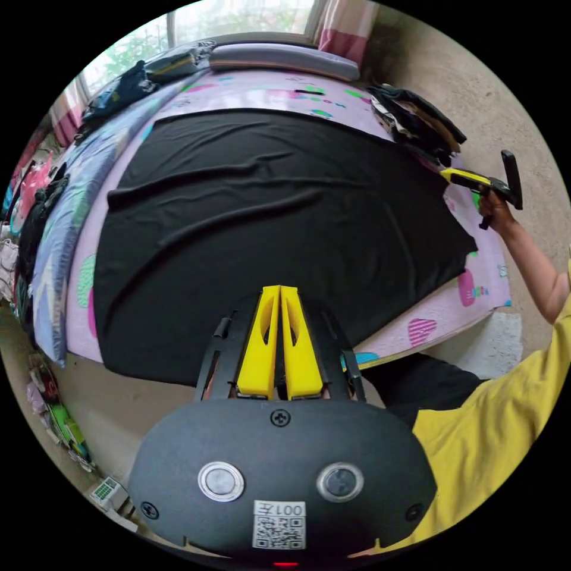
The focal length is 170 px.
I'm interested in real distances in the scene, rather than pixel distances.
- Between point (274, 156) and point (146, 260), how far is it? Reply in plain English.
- A straight line from point (146, 260) to point (274, 156) would be 39.5 cm long.
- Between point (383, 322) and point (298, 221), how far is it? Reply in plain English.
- A straight line from point (298, 221) to point (383, 322) would be 27.7 cm long.
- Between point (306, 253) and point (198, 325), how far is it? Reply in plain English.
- A straight line from point (198, 325) to point (306, 253) would be 24.2 cm long.
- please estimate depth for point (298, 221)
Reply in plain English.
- Measured from the camera, point (298, 221) is 32.8 cm away.
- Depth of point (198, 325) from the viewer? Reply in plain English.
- From the lens, point (198, 325) is about 27.3 cm away.
